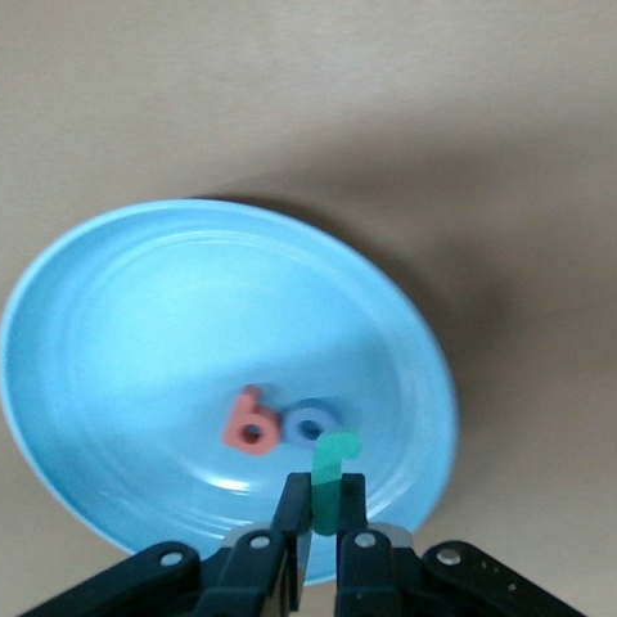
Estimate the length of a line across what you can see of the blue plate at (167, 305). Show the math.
Real span ≈ 19.1 cm
Opposite edges: (2, 402), (438, 345)
Apparent span = √((438 − 2)² + (402 − 345)²) = 440 px
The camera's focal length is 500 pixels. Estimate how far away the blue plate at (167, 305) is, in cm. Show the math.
Depth = focal length × real span / apparent span = 500 × 19.1 / 440 = 21.7 cm
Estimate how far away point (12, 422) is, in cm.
22.1
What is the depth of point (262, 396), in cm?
22.9
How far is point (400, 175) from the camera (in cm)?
19.3
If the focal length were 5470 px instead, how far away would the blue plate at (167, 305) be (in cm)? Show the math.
Depth = focal length × real span / apparent span = 5470 × 19.1 / 440 = 237.4 cm
